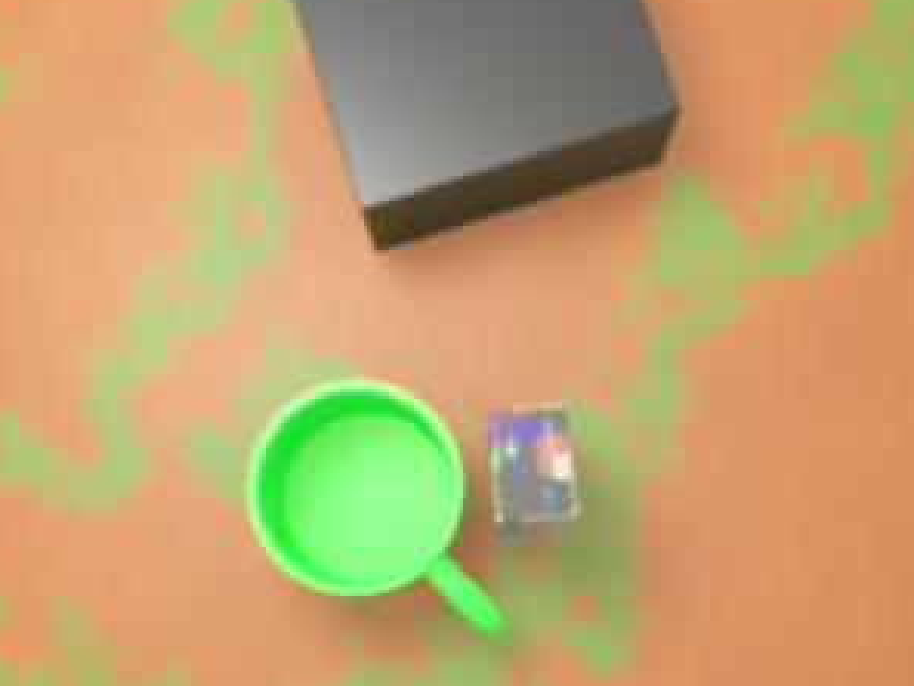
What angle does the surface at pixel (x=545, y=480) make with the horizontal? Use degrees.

0

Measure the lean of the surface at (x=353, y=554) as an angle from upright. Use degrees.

90

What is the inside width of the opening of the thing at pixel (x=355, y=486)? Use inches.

2.9

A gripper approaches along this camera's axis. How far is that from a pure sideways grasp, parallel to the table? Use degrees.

80

